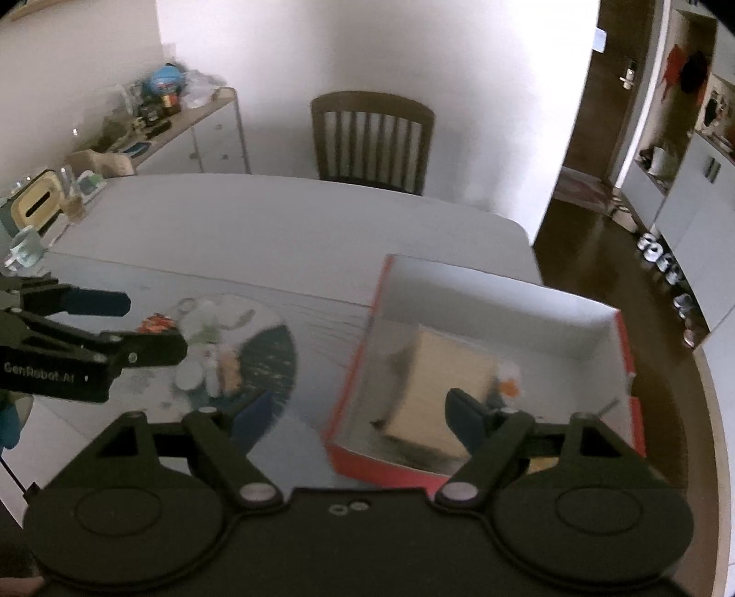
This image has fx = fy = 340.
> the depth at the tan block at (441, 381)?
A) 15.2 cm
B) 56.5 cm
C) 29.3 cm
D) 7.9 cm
C
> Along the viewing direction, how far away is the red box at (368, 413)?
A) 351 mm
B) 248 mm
A
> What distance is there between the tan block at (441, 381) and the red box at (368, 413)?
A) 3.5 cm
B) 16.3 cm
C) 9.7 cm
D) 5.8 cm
C
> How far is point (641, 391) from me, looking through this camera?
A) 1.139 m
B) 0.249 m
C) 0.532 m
A
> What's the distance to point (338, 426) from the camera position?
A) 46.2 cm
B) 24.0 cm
B
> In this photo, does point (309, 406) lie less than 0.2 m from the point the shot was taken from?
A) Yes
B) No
B
